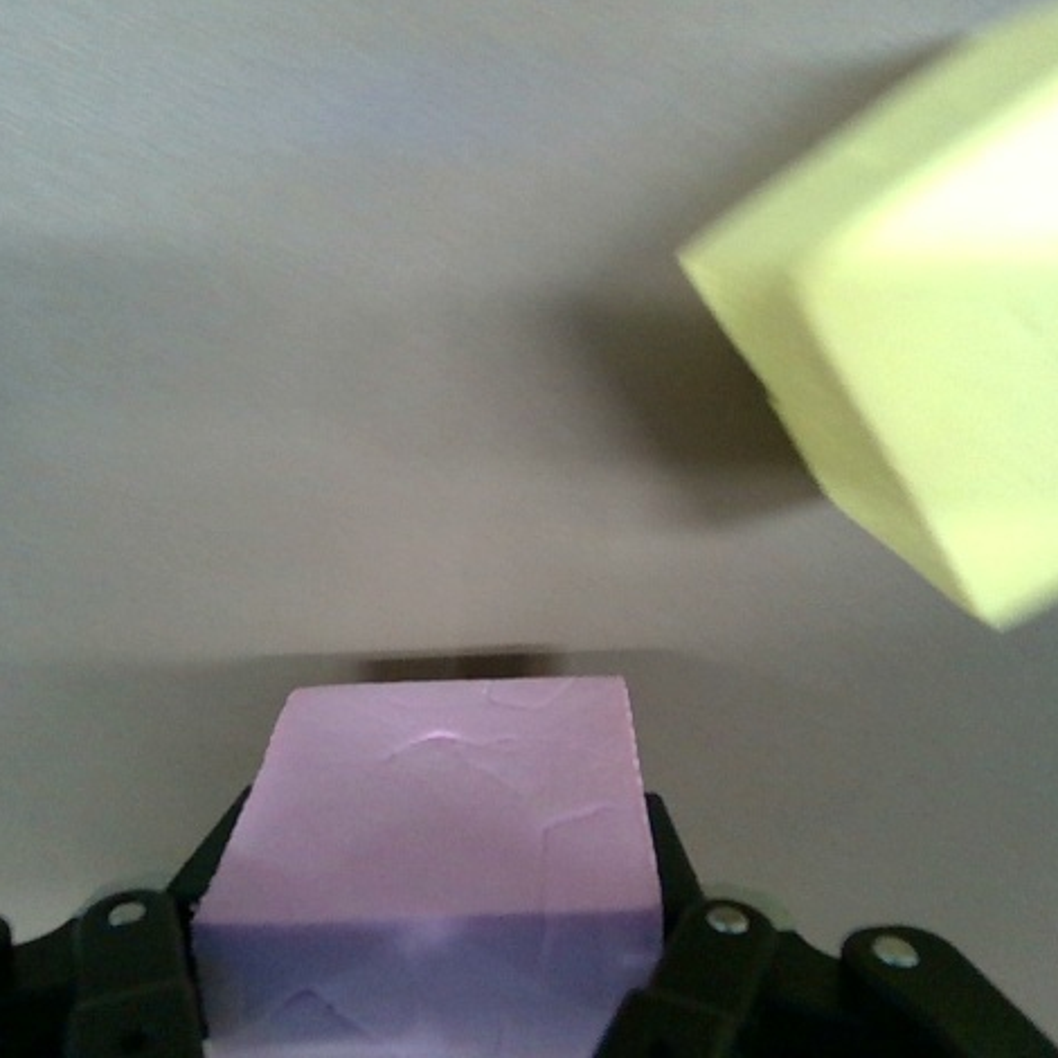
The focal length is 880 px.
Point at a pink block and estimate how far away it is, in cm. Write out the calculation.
Pixel: (437, 888)
Edges: (219, 867), (653, 867)
Apparent size = 653 - 219 = 434 px
True size: about 6.1 cm
Distance = focal length * true size / apparent size = 880 * 6.1 / 434 = 12.4 cm
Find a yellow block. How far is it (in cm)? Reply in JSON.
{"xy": [966, 298], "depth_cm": 10.3}
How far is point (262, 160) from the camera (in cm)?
15.1
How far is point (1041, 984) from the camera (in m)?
0.22
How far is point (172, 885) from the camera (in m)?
0.12
